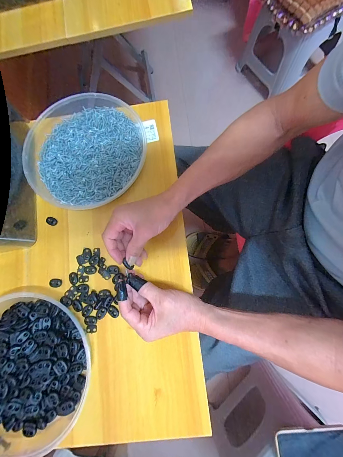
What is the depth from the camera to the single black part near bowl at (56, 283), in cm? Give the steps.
Edge pixels: (48, 283), (62, 283)
Actual size parallel to the image plane ~ 2.4 cm
Size in pixels = 62 - 48 = 14 px
Focal length ~ 210 px
Depth = focal length * actual size / size in pixels = 210 * 2.4 / 14 = 36.0 cm
